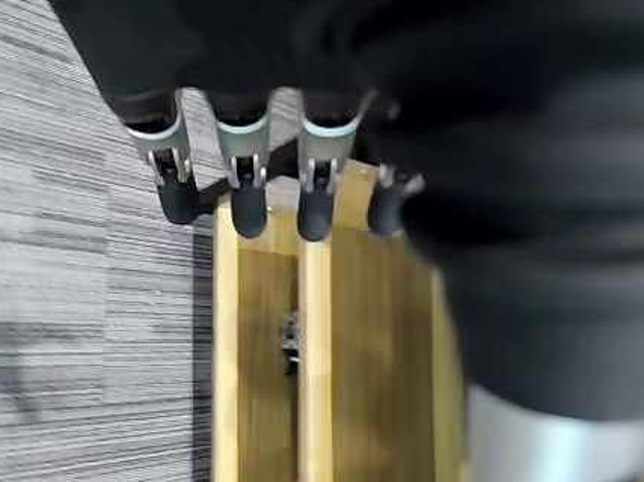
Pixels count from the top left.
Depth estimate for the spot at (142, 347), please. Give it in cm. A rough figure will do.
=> 66 cm, roughly.
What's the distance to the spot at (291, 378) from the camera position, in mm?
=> 675 mm, roughly.
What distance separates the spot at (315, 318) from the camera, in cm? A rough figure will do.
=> It's 50 cm away.
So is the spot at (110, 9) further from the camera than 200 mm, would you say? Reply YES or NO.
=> NO
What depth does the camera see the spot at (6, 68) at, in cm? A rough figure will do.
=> Its depth is about 61 cm.
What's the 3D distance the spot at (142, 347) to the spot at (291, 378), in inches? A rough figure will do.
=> I get 9 in.
